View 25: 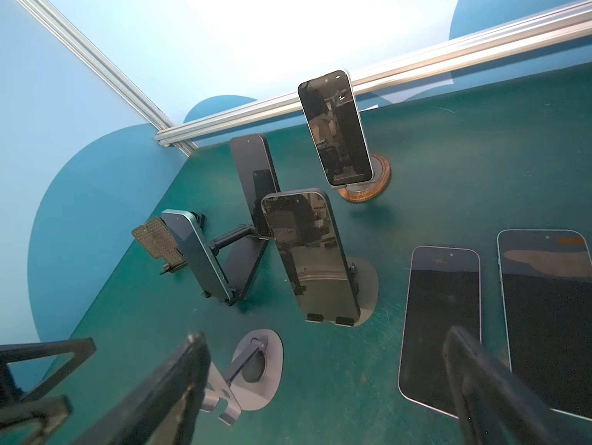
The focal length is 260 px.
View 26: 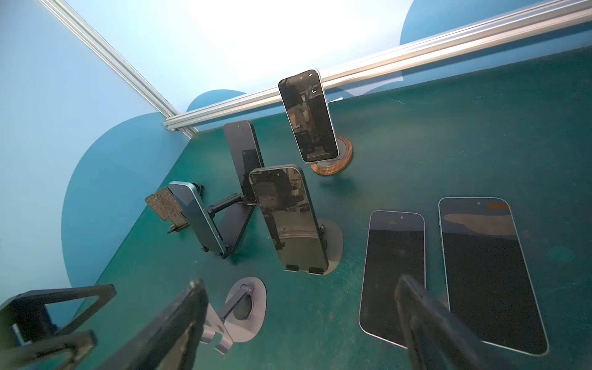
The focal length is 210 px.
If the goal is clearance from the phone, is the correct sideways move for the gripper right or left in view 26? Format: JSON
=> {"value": "left"}
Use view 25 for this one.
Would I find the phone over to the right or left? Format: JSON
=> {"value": "right"}
